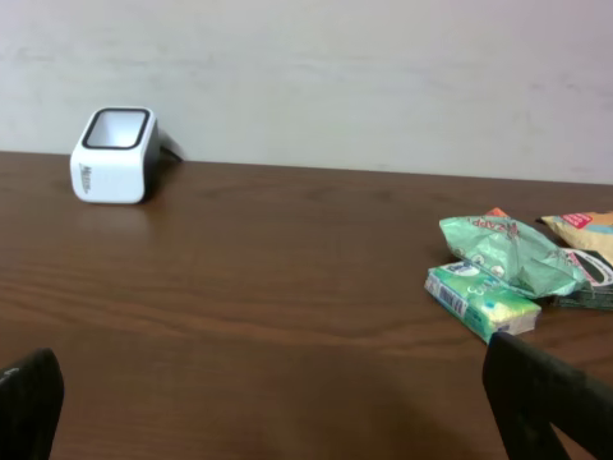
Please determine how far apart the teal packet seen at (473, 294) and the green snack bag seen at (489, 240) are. Just about 5.0 centimeters.
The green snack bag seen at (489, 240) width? Best guess: 5.1 centimeters.
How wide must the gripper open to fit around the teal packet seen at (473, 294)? Around 4.7 centimeters, I'd say.
